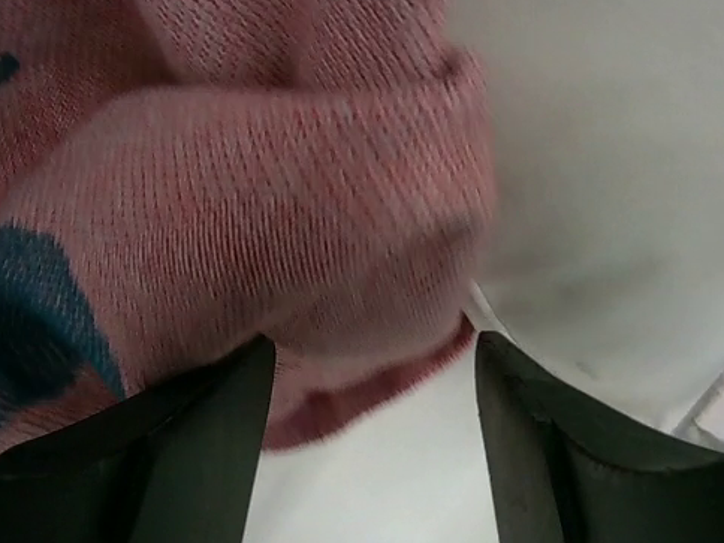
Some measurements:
From this vantage point, how far off is the point at (0, 322)? Roughly is fine. 5 in.
For this image, determine the depth of the point at (275, 80). Roughly is fine. 5 in.
I want to know how far the point at (672, 365) is from the camera. Roughly is fine. 13 in.
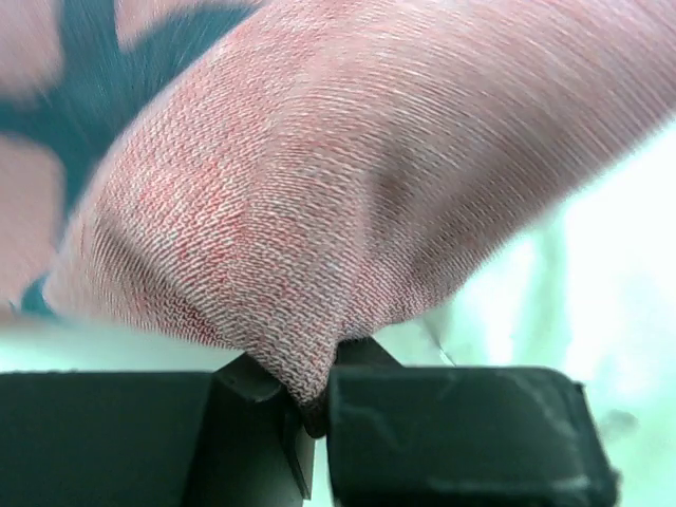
For this image, determine the depth of the point at (264, 352). Roughly is fine. 4 in.
I want to know how far the point at (436, 470) is from the camera. Roughly is fine. 1 in.
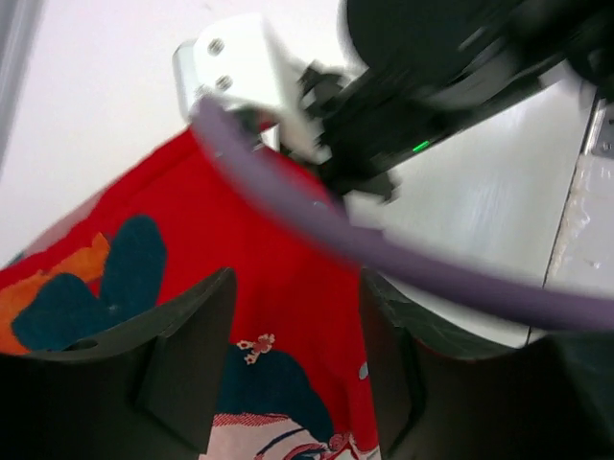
For this image, determine the depth of the point at (56, 160). Roughly is fine. 19 in.
I want to know how far the point at (251, 36) is from the camera. Roughly is fine. 7 in.
